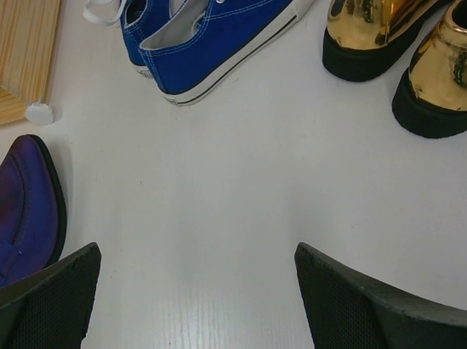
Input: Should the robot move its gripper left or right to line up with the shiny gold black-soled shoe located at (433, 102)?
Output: Right.
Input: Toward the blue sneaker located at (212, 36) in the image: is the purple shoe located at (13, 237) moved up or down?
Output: Up.
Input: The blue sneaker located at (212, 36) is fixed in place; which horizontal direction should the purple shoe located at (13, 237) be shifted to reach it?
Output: Right.
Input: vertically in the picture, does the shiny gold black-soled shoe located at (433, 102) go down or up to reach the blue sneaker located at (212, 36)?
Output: Up.
